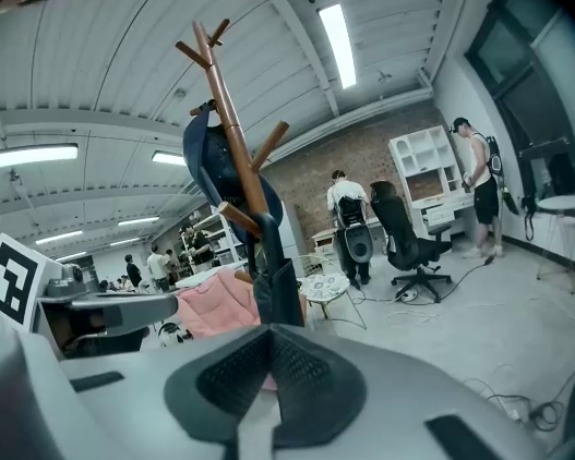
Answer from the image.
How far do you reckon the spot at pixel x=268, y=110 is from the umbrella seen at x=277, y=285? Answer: 2.75m.
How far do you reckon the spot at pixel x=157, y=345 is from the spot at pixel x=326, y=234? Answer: 2.89m.
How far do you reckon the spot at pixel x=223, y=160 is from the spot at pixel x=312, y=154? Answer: 3.13m.
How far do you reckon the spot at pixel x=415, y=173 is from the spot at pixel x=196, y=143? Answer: 3.08m.
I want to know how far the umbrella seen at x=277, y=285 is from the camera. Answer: 0.20m.
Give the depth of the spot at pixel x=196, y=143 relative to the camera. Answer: 0.23m.
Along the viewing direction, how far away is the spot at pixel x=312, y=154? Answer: 3.03m.
